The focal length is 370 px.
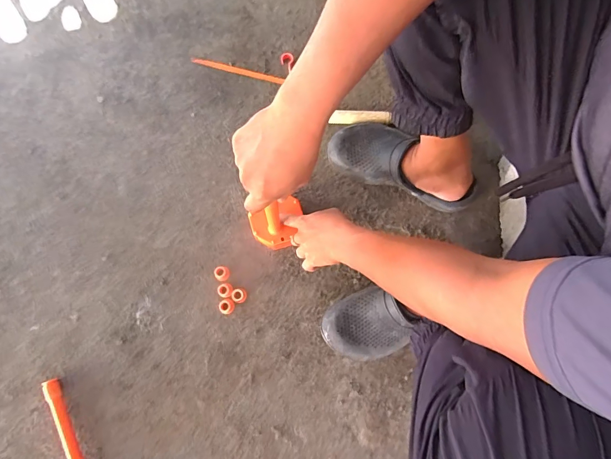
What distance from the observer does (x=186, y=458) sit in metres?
0.648

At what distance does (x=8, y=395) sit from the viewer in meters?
0.666

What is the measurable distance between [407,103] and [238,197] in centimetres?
36.4

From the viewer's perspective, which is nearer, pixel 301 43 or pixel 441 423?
pixel 441 423

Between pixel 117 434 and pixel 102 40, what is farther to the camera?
pixel 102 40

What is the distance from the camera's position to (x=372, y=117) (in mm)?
745

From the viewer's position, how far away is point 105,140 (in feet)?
2.472

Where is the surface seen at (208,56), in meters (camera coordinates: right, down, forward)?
(-0.207, -0.367, 0.790)

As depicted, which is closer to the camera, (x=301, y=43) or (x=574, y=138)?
(x=574, y=138)

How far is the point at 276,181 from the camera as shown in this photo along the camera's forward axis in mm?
383

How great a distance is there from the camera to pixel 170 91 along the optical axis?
0.768 m

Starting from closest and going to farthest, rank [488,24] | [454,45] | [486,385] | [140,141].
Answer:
[486,385] < [488,24] < [454,45] < [140,141]

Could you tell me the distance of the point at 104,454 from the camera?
64.9cm

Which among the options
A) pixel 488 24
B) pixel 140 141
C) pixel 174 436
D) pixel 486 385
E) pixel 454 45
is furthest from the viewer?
pixel 140 141

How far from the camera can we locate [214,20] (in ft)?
2.602

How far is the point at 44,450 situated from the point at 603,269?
849 millimetres

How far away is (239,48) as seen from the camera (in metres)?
0.790

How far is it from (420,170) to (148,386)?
615 millimetres

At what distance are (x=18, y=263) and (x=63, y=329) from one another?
6.07 inches

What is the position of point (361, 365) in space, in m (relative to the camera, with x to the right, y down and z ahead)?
(0.102, 0.249, 0.676)

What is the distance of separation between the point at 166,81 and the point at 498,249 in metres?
0.752

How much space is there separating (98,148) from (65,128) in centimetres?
9.3

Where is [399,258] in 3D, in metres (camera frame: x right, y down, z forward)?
(0.099, 0.030, 0.387)
